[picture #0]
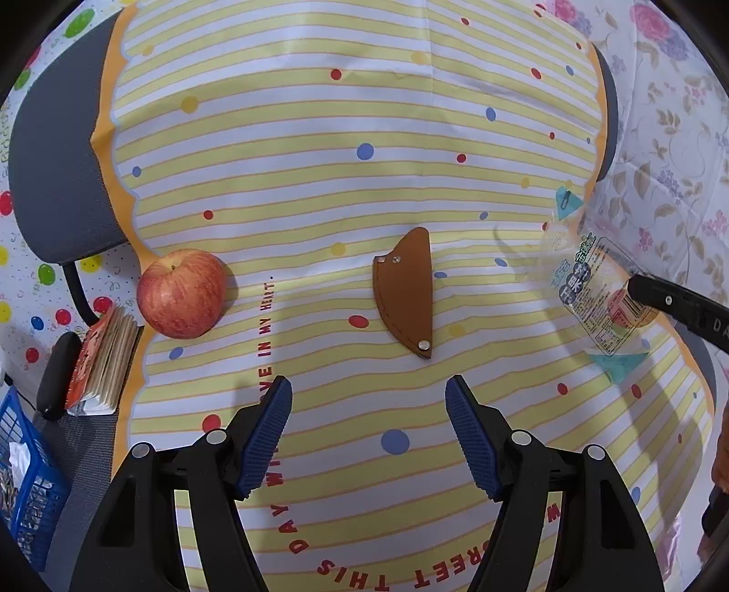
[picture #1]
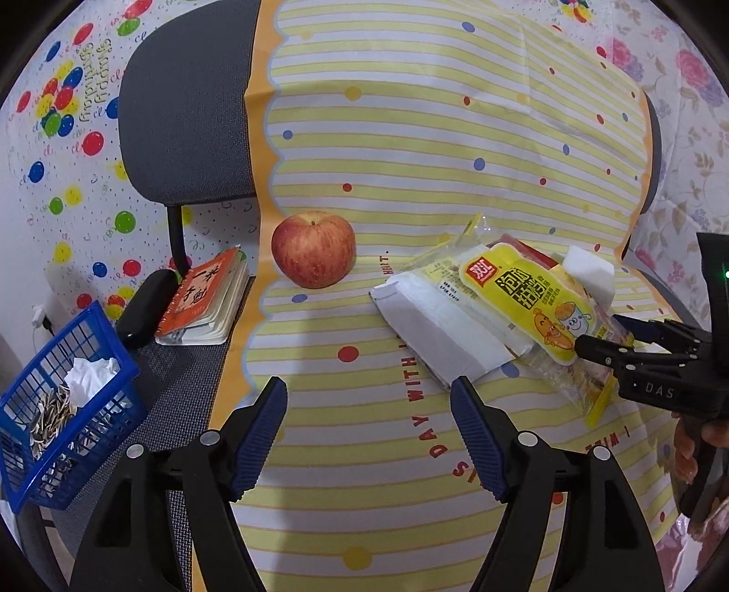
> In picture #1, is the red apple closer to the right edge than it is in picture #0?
yes
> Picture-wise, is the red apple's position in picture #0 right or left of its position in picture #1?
left
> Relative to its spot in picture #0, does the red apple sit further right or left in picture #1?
right
